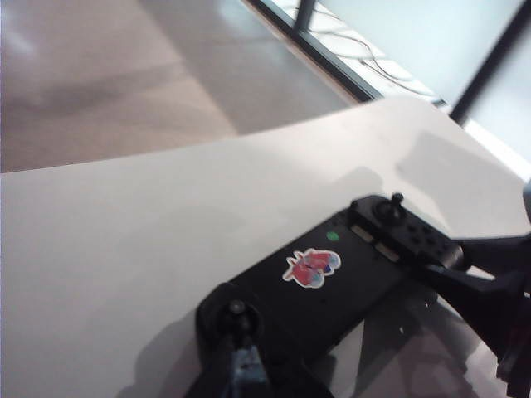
**How far do the fingertips need to slide left or right to match up with the red cartoon sticker @ (310, 265)?**
Right by 3.7 cm.

**Along the approach direction, how far must the gripper still advance to reach the red cartoon sticker @ (310, 265)?**
Around 16.3 cm.

